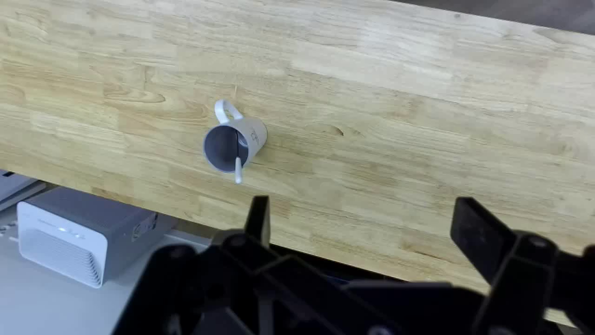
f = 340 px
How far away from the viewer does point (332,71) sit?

The picture puts point (332,71) at a depth of 62.0 centimeters.

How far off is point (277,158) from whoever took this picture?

Point (277,158) lies at roughly 69.3 centimeters from the camera.

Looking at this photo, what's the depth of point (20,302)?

Relative to the camera, point (20,302) sits at a depth of 111.9 centimeters.

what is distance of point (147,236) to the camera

Along the camera's viewing axis, point (147,236) is 137.9 centimeters out.

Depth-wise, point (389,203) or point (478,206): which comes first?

In the depth comparison of point (389,203) and point (478,206), the closer one is point (478,206).

